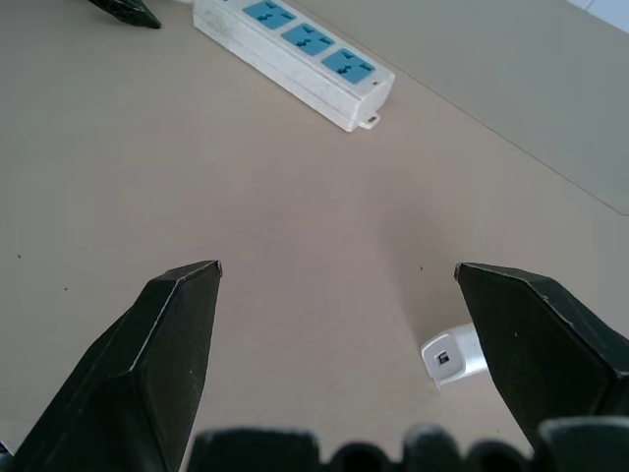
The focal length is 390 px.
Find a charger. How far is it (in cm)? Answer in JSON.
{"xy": [455, 356], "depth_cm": 20.8}
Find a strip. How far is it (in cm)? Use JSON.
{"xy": [294, 61], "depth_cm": 32.4}
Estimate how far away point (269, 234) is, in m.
0.260
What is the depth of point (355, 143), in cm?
33.2
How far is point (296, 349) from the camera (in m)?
0.224
